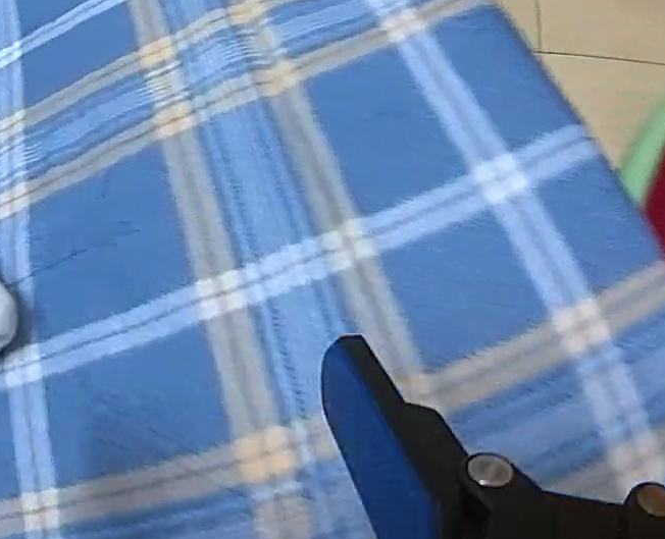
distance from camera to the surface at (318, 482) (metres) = 0.149
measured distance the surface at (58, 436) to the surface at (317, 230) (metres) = 0.095
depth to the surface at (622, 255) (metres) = 0.156
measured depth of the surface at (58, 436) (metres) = 0.164
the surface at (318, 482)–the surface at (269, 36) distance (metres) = 0.149
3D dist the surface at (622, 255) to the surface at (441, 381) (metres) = 0.059
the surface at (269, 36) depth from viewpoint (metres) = 0.210
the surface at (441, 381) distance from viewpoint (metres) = 0.154
